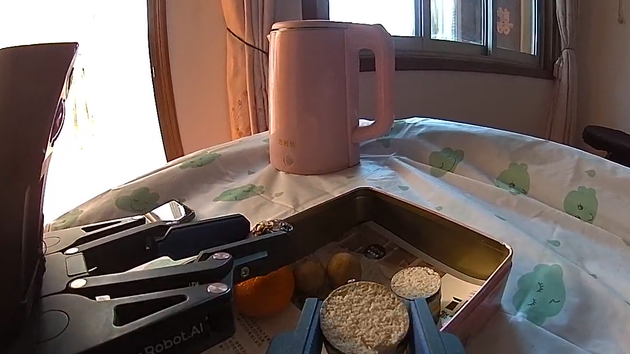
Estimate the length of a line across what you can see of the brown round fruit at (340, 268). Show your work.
Actual size ≈ 2.5 cm
Endpoints: (327, 273), (360, 263)
Size in pixels = √((360 - 327)² + (273 - 263)²) = 34 px
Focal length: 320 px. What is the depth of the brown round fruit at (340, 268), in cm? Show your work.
Depth = focal length × actual size / size in pixels = 320 × 2.5 / 34 = 23.5 cm
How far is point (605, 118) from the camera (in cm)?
175.7
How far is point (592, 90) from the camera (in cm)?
176.4
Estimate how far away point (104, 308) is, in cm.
7.0
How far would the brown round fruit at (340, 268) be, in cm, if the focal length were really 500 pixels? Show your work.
Depth = focal length × actual size / size in pixels = 500 × 2.5 / 34 = 36.8 cm
